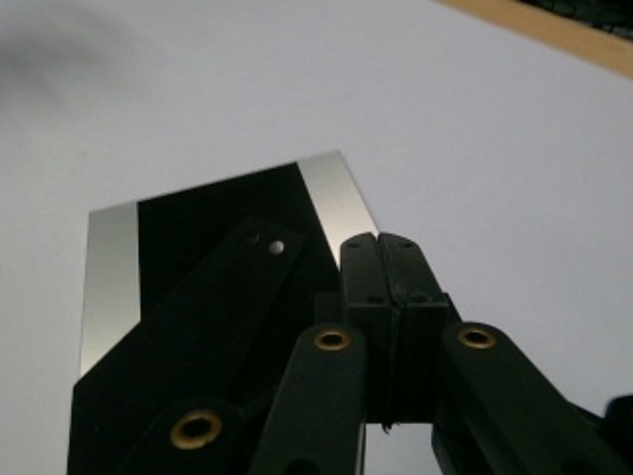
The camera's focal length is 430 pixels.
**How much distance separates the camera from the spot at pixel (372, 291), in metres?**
0.079

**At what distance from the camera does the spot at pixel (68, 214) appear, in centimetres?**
27.2

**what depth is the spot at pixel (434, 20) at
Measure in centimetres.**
38.9

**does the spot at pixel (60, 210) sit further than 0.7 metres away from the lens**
No

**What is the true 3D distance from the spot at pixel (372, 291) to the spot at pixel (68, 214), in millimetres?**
253

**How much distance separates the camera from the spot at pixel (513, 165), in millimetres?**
268

